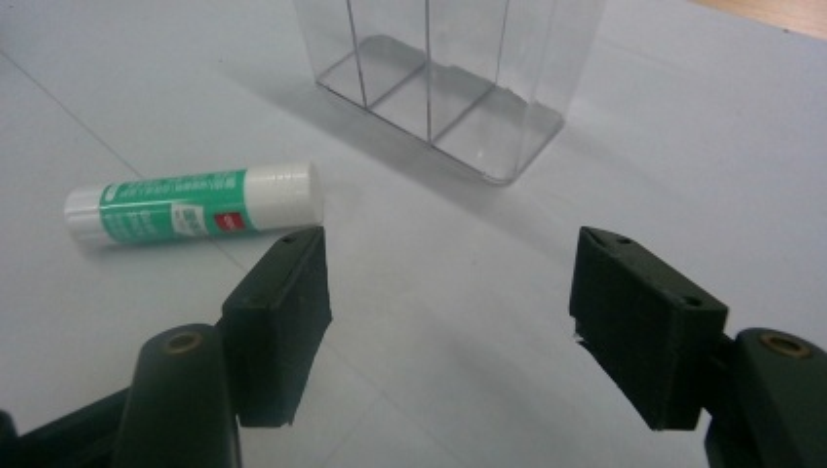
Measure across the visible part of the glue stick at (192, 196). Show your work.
Physical span ≈ 2.3 cm
Edges: (190, 176), (197, 234)
Span in the image = √((197 - 190)² + (234 - 176)²) = 58 px
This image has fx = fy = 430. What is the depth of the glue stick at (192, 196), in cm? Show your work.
Distance = focal length × physical span / span in the image = 430 × 2.3 / 58 = 17.1 cm
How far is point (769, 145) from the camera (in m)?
0.20
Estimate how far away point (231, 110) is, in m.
0.23
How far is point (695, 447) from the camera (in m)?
0.13
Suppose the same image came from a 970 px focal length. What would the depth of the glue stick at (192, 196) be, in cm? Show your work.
Distance = focal length × physical span / span in the image = 970 × 2.3 / 58 = 38.5 cm
